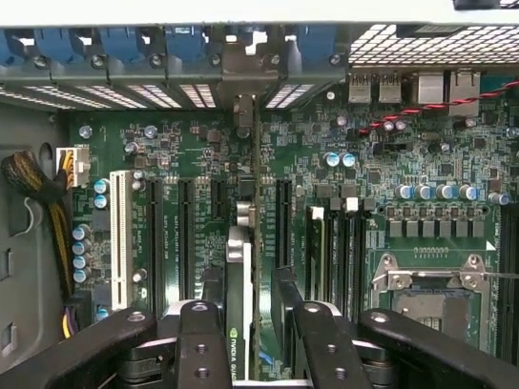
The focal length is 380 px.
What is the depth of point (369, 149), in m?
0.237
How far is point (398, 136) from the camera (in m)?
0.235
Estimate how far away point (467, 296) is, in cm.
23.8
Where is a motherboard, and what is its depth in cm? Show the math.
Position in the image: (384, 217)
Opposite edges: (73, 256), (503, 211)
Span in the image = sqrt((503 - 73)**2 + (256 - 211)**2) = 432 px
Actual span ~ 27.7 cm
Distance from the camera = focal length * actual span / span in the image = 380 * 27.7 / 432 = 24.4 cm
